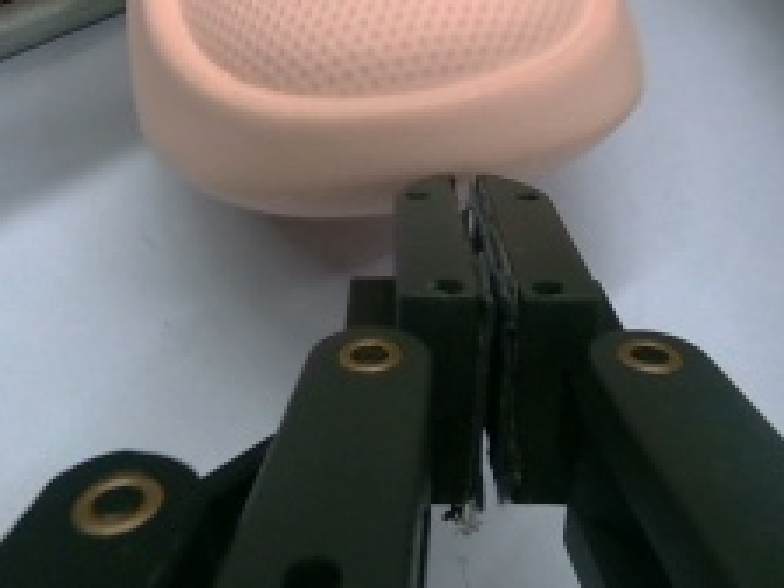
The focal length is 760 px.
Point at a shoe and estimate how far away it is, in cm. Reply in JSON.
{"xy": [383, 40], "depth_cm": 11.1}
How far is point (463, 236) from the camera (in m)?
0.093
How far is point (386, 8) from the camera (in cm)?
12.3
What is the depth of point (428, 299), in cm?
8.0
